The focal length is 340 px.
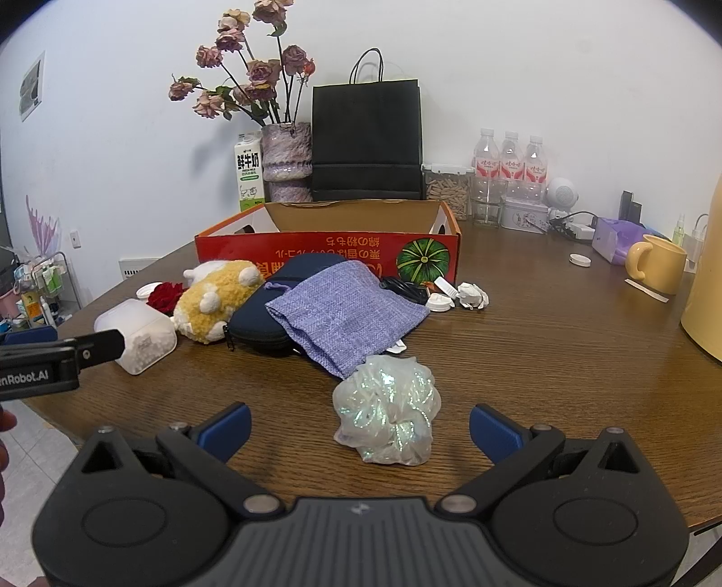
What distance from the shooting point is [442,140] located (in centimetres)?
73.4

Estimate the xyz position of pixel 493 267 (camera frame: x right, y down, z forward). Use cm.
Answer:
(19.2, -8.6, 46.4)

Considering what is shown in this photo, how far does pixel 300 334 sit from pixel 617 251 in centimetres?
58.9

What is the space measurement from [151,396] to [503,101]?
90.2cm

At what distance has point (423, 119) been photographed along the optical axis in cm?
71.7

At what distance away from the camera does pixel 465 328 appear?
1.048ft

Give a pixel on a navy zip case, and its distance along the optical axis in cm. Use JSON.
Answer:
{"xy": [271, 325], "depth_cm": 26.5}

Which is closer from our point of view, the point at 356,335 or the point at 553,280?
the point at 356,335

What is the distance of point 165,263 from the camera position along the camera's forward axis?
1.782 feet

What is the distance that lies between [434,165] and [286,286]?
1.885 ft

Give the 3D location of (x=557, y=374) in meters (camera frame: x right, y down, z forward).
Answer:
(0.167, 0.041, 0.251)

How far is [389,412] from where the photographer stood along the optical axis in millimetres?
170

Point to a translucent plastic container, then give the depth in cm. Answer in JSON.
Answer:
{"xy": [138, 332], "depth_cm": 25.7}

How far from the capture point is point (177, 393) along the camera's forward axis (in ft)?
0.795

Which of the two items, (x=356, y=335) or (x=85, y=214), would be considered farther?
(x=85, y=214)

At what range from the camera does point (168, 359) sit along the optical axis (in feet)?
0.933

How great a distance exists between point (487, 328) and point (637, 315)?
0.783ft

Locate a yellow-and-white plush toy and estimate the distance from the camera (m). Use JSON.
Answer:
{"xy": [217, 294], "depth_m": 0.292}

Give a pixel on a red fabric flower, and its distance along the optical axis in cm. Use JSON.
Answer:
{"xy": [165, 296], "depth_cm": 33.6}

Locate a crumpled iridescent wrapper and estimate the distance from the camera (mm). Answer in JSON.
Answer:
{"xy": [388, 413], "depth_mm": 170}

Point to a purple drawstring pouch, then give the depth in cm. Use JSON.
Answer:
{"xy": [348, 312], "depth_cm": 28.0}

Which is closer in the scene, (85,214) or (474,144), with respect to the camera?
(474,144)

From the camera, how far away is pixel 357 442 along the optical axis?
0.178 metres
